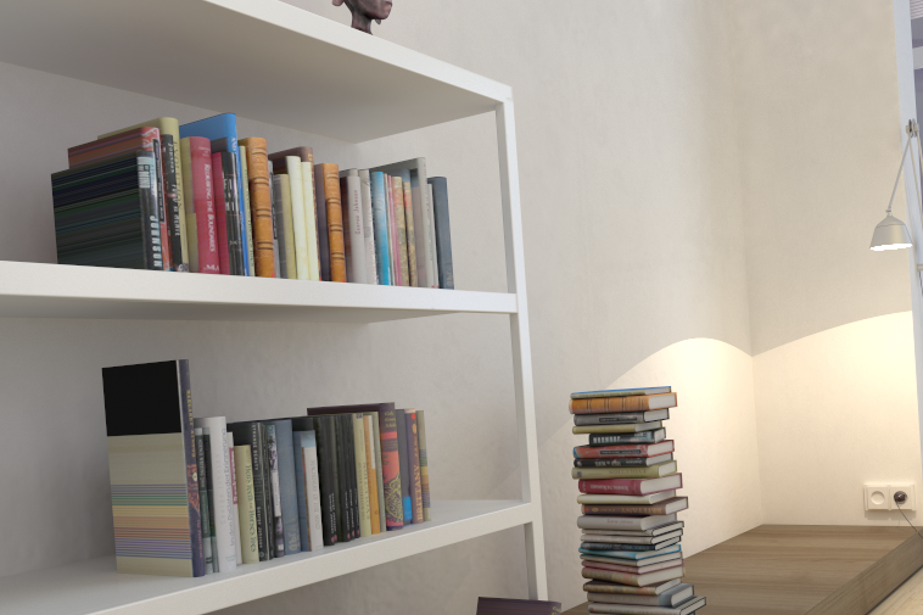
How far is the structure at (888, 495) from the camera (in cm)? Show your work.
Edges: (863, 496), (914, 496)
Physical size ≈ 22.0 cm
Size in pixels = 914 - 863 = 51 px
Focal length ≈ 1080 px
Depth = focal length · physical size / size in pixels = 1080 · 22.0 / 51 = 465.9 cm
